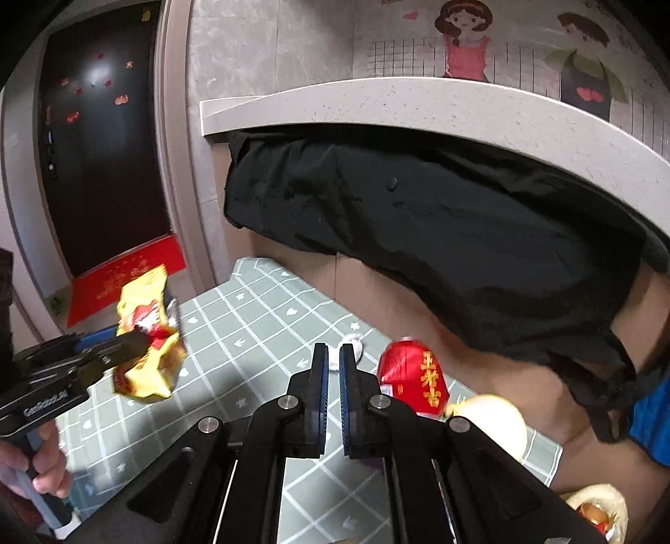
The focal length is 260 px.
Query: Does the surface at 359,184 appear closer to the camera than the surface at 335,241 in this picture? (Y/N)
Result: Y.
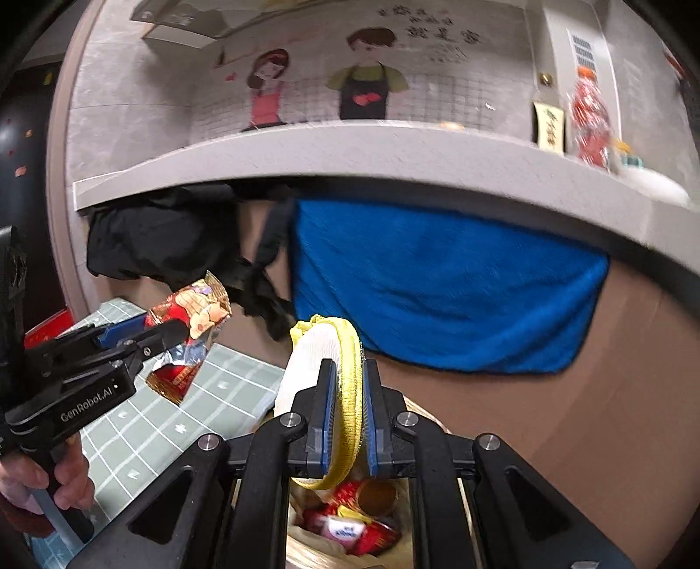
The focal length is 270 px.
Query: Does the surface at 239,444 appear closer to the camera than the surface at 378,338 in this picture? (Y/N)
Result: Y.
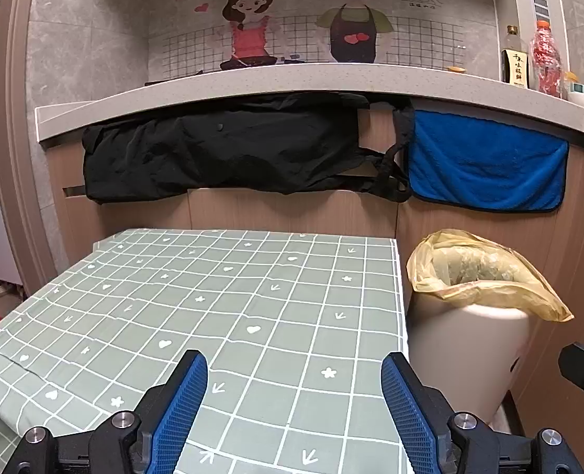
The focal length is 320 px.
Query: Does the surface at 78,33 appear closer to the camera than the surface at 480,334 in this picture? (Y/N)
Result: N.
